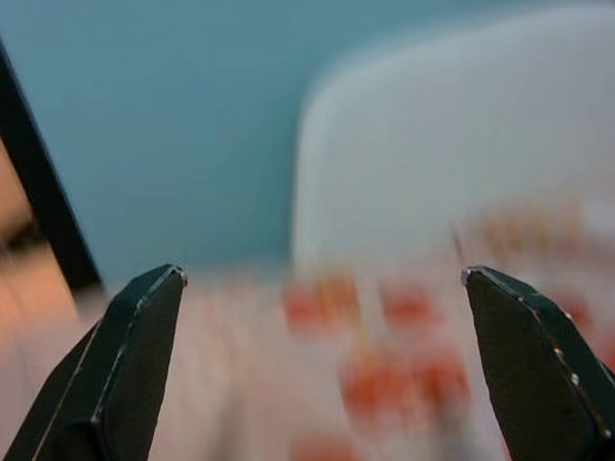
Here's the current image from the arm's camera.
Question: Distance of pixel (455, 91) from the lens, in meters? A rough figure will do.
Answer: 0.37 m

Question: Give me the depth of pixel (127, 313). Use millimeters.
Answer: 82 mm

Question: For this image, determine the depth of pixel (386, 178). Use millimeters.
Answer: 376 mm

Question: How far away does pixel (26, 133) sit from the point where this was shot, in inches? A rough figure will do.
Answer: 15 in

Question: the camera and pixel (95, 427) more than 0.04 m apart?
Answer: yes

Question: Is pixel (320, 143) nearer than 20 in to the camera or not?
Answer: yes

